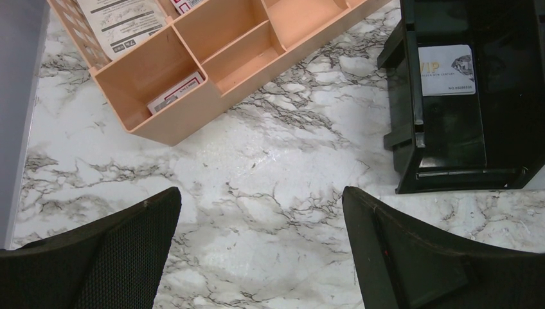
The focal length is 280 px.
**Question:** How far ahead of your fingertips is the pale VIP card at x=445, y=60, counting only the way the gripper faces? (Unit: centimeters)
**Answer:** About 19.9 centimetres.

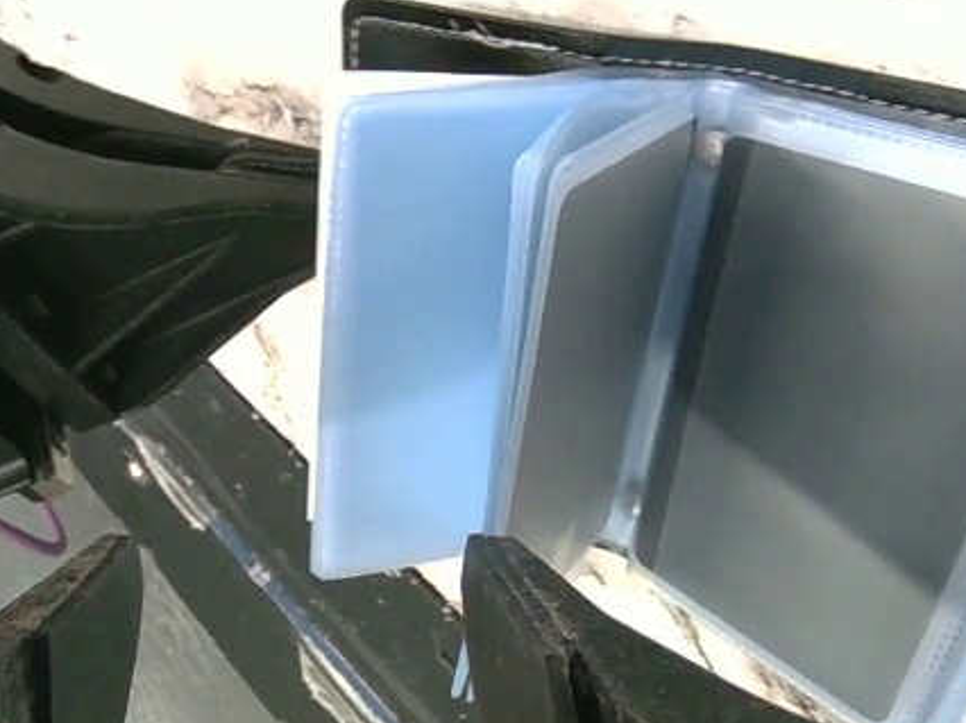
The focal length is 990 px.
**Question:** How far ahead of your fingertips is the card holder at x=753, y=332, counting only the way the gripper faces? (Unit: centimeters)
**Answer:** About 4.0 centimetres.

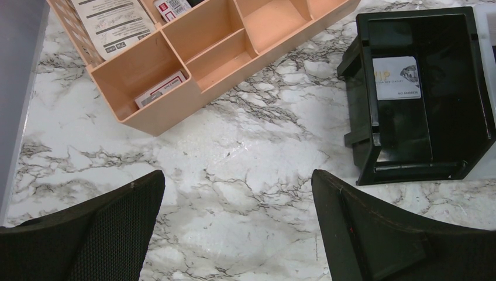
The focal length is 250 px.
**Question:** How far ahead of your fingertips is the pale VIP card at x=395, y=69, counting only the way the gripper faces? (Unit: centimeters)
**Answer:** About 20.2 centimetres.

